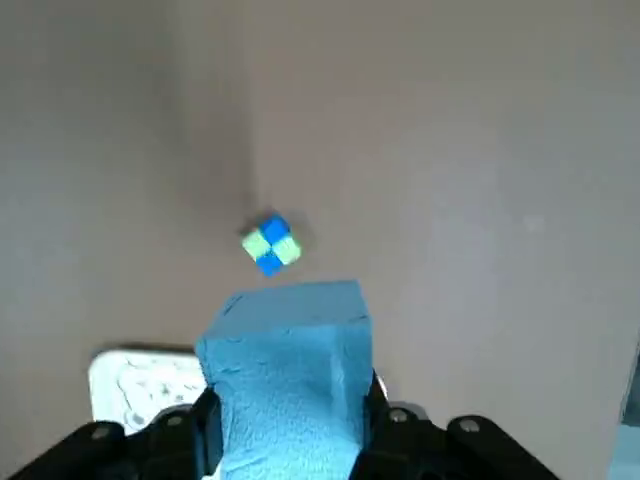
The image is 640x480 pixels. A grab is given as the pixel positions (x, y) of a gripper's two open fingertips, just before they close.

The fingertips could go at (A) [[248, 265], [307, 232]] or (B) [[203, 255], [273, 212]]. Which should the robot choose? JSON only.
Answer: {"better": "A", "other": "finger_hits_object"}

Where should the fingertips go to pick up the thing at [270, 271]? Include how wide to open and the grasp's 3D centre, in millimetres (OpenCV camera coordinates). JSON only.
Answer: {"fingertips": [[248, 262], [303, 226]], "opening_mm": 62, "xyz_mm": [-42, 3, 355]}

